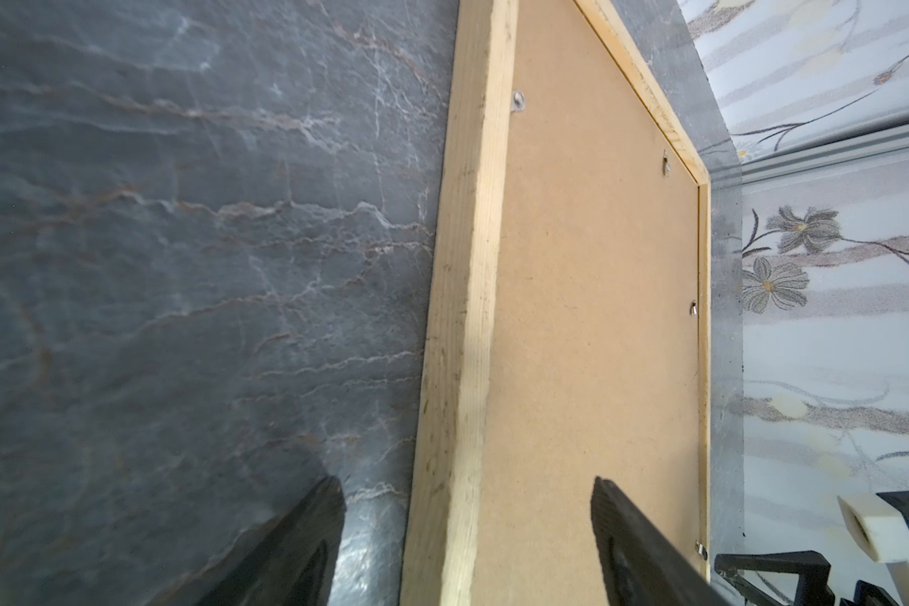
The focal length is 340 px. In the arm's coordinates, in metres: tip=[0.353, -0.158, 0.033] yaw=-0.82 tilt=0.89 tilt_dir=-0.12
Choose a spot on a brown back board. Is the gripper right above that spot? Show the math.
Brown back board: pixel (597, 314)
Where the gripper would land: (403, 465)
Offset right in the image ≈ 0.126 m
Offset up in the image ≈ 0.049 m
Image right, in the arm's axes = (cos(yaw), sin(yaw)) = (cos(-0.82), sin(-0.82)) = (0.682, -0.731)
Image up, in the arm's axes = (-sin(yaw), cos(yaw)) = (0.731, 0.682)
Move = offset right × image right + offset up × image up = 0.126 × (0.682, -0.731) + 0.049 × (0.731, 0.682) = (0.122, -0.059) m
New position = tip + move = (0.353, -0.158) + (0.122, -0.059) = (0.475, -0.217) m
Length of the move = √(0.122² + (-0.059)²) = 0.136 m
Lined up (within 0.02 m)? 0.136 ≥ 0.02, so no
